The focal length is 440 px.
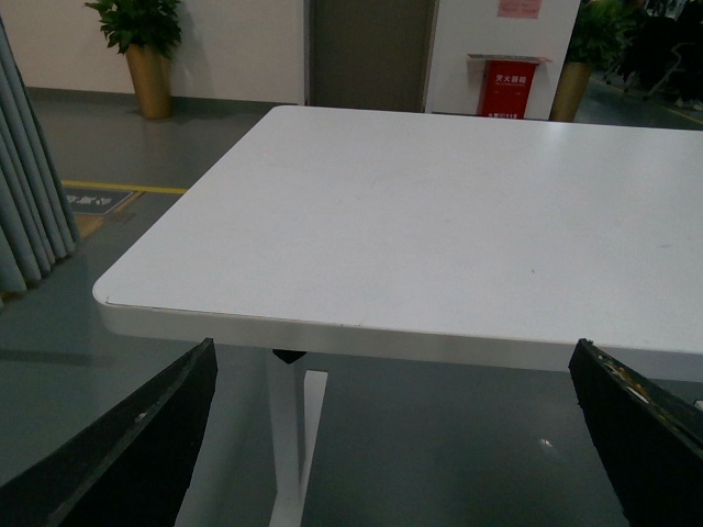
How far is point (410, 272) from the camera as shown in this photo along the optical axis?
0.341 metres

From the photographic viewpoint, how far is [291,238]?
0.383 meters

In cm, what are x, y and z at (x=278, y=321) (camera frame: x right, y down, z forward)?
(-4.7, 3.3, 28.6)

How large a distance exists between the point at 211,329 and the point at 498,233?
26.8cm

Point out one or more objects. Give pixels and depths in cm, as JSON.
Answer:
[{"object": "grey curtain", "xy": [28, 199], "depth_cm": 166.0}]

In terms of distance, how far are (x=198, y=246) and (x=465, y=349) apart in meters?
0.228

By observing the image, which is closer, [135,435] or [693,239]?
[135,435]

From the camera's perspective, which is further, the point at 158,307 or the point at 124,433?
the point at 158,307

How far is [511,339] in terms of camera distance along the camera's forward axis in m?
0.279

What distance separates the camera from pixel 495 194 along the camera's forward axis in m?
0.492

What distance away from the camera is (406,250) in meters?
0.371

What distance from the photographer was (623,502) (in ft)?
0.277

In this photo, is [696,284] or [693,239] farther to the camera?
[693,239]

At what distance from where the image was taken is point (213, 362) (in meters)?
0.100

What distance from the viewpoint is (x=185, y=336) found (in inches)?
11.64

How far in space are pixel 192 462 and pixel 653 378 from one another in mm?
306

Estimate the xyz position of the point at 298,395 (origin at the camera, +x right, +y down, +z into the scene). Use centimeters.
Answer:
(-7.5, 17.9, 62.3)

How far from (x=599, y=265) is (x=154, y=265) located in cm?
36.0
